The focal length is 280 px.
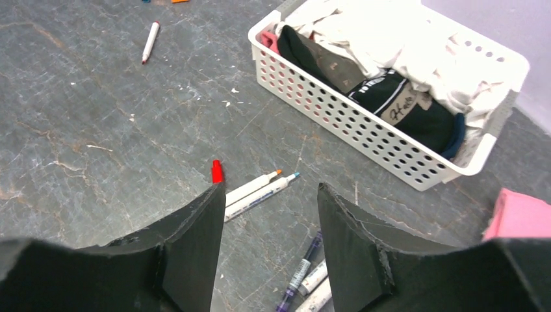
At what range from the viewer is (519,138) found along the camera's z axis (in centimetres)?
39.6

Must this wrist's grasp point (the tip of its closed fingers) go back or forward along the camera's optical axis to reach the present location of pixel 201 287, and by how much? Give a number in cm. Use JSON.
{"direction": "back", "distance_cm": 4.9}

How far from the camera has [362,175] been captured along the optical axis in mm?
355

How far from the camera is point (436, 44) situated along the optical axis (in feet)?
1.07

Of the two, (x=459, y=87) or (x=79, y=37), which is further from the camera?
(x=79, y=37)

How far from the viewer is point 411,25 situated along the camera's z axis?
0.33 meters

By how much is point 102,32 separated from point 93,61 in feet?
0.20

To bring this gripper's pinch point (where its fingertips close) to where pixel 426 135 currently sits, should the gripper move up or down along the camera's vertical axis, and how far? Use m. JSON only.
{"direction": "up", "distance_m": 0.041}

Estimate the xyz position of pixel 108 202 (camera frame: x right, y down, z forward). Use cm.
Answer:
(-19.0, 5.2, 32.1)

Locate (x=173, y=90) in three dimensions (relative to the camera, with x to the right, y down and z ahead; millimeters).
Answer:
(-142, -95, 396)

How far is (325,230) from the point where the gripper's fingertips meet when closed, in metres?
0.04

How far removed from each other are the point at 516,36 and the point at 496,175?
21.1cm

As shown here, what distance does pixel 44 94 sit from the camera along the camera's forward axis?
0.38 m

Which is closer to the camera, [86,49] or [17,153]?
[17,153]

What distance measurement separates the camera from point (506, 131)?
0.40 metres

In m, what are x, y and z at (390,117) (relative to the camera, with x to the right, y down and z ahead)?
(0.129, -0.044, 0.312)

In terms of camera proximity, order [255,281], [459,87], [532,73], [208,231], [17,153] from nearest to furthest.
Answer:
[208,231] < [255,281] < [459,87] < [17,153] < [532,73]

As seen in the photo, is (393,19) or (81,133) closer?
(393,19)

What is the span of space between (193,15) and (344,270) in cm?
48.6

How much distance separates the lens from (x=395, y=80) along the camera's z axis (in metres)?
0.33

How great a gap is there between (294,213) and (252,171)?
0.07 metres

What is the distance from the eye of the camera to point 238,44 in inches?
17.40

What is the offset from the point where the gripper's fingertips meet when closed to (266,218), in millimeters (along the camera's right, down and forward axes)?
(-8, 54, 174)

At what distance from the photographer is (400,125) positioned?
31.3 centimetres

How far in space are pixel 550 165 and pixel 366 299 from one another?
0.47 m

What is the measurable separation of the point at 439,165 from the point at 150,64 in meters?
0.40

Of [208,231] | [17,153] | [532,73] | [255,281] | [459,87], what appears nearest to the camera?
[208,231]
